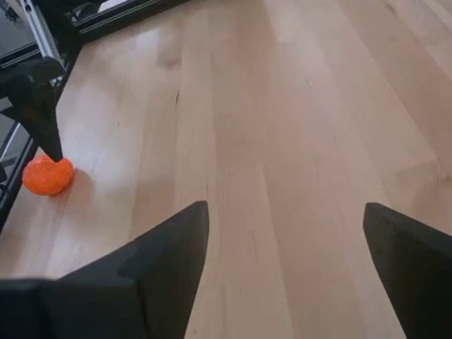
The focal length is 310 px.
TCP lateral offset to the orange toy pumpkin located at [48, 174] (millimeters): 256 left
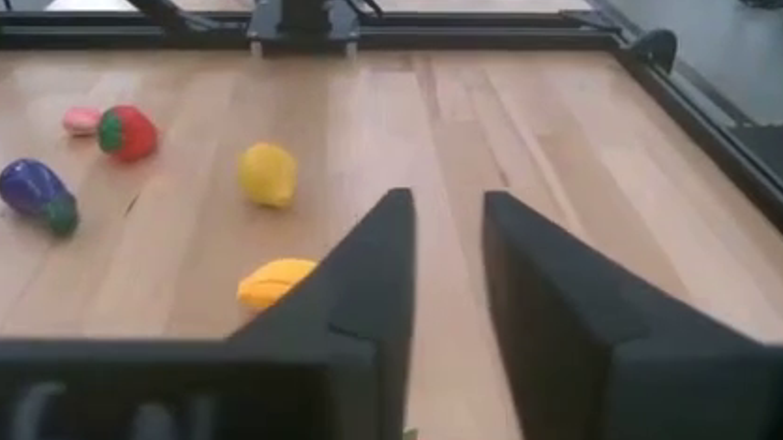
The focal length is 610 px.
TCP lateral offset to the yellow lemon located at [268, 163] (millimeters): 95 left
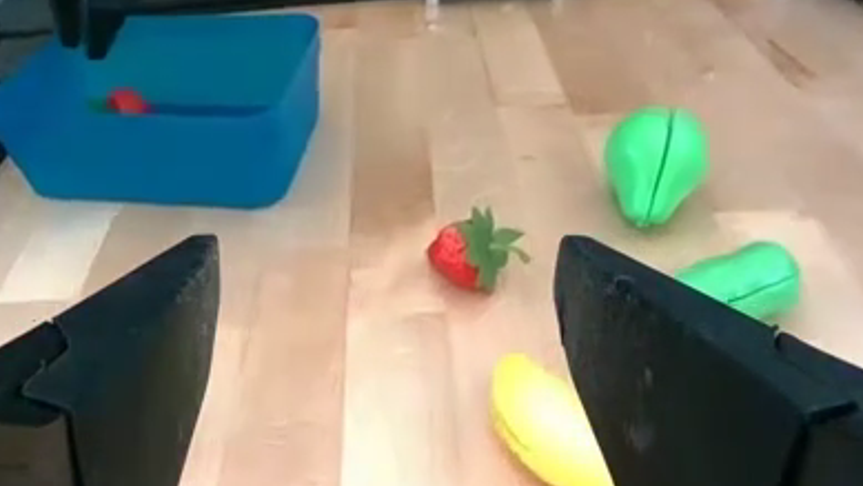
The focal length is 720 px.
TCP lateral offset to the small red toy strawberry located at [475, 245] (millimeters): 59 right
